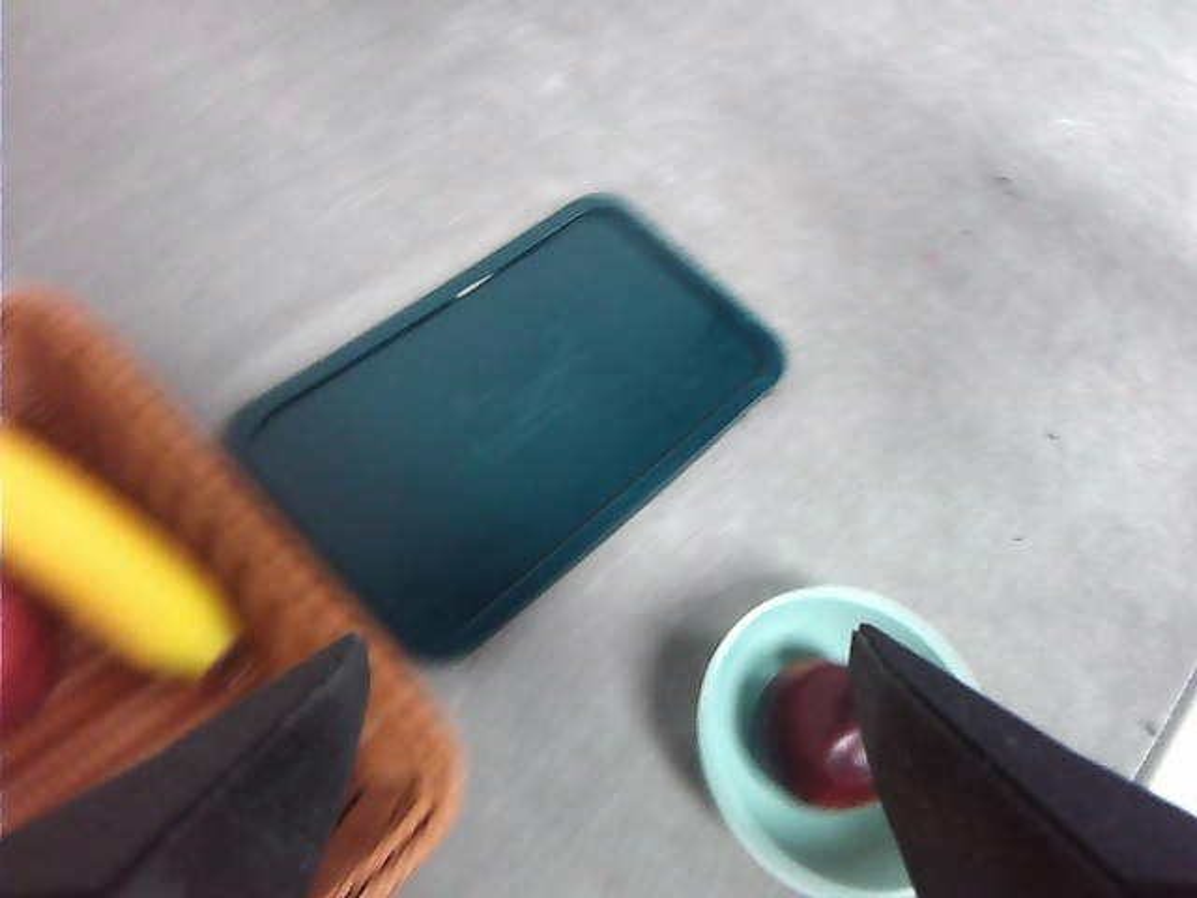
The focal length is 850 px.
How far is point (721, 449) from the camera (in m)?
0.45
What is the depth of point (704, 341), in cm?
47.8
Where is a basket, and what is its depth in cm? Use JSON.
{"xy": [113, 616], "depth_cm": 32.2}
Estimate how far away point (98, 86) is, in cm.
49.5
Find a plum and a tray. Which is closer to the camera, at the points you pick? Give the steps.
Plum: pixel (825, 734), depth ≈ 34.2 cm
Tray: pixel (505, 423), depth ≈ 43.5 cm
Compare the depths: 34.2 < 43.5
Answer: plum
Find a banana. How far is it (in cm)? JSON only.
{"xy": [113, 562], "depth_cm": 32.6}
